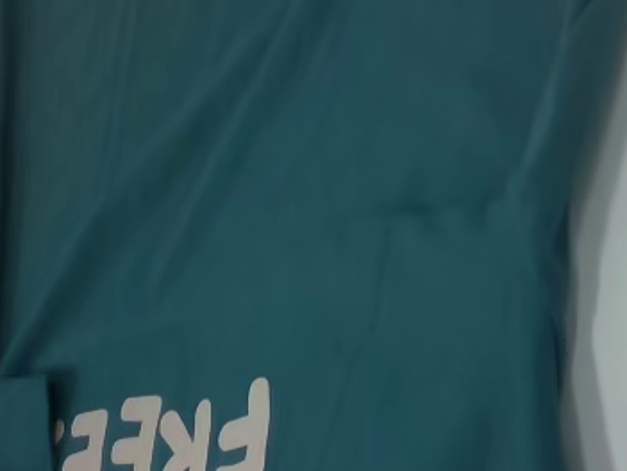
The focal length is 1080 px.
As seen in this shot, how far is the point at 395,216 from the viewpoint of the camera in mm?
428

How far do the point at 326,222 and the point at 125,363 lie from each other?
135mm

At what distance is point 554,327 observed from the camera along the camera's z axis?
352mm

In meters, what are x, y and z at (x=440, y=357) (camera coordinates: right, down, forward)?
(0.045, 0.043, 0.382)

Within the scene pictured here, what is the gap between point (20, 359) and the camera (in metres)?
0.588

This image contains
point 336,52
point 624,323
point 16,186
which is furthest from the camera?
point 16,186

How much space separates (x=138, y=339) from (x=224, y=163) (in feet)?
0.317

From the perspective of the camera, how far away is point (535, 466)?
334 millimetres

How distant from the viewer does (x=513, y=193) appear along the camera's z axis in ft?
1.277

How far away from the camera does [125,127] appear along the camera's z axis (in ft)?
2.032

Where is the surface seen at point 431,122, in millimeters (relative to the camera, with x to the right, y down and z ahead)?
(47, -45, 437)

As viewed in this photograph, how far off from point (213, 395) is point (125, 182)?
0.173 meters

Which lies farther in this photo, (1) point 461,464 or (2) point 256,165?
(2) point 256,165

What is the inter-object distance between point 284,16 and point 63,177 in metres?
0.187

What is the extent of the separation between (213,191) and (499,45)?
0.167 m

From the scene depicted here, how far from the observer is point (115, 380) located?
52.3cm

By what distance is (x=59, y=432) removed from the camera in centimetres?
53.6

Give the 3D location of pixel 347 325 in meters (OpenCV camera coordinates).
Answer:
(0.013, 0.035, 0.423)

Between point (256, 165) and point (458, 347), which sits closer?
point (458, 347)

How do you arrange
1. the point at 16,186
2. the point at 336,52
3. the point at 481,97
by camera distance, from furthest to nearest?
the point at 16,186, the point at 336,52, the point at 481,97

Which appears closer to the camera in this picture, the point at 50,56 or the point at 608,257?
the point at 608,257

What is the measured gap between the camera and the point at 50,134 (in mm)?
682

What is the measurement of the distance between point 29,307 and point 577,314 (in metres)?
0.360
